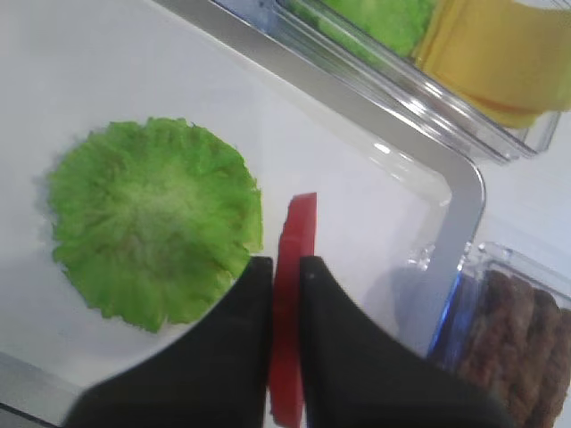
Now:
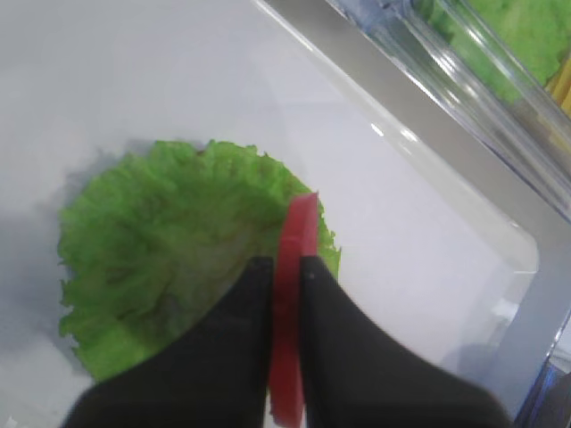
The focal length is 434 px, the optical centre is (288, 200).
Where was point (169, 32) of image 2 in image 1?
[118, 51]
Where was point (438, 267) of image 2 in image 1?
[359, 204]
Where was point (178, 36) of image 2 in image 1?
[125, 53]
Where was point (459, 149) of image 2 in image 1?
[356, 108]
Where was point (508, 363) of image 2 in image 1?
[431, 277]
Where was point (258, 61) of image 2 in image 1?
[187, 63]
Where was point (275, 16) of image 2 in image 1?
[196, 30]
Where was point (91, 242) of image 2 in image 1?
[71, 197]
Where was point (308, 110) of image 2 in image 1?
[231, 94]
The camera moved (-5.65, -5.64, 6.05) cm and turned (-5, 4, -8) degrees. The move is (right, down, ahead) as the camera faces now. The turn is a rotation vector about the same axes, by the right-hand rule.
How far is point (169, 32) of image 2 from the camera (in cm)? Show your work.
In image 1: (118, 51)
Lens distortion: small
Without the rotation = (118, 51) rotated by (5, -4, 8) degrees = (102, -24)
Disparity in x = 102 - 169 = -67 px
Pixels from centre = 102 - 288 = -186 px
Depth = (focal length × move right - pixels from centre × move ahead) / disparity = (434 × (-5.65) - (-186) × 6.05) / (-67) = (-2452.1 - (-1125.3)) / (-67) = -1326.8 / (-67) = 19.8 cm
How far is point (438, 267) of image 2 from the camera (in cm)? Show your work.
In image 1: (359, 204)
Lens distortion: small
Without the rotation = (359, 204) rotated by (5, -4, 8) degrees = (330, 174)
Disparity in x = 330 - 438 = -108 px
Pixels from centre = 330 - 288 = 42 px
Depth = (focal length × move right - pixels from centre × move ahead) / disparity = (434 × (-5.65) - 42 × 6.05) / (-108) = (-2452.1 - 254.1) / (-108) = -2706.2 / (-108) = 25.1 cm
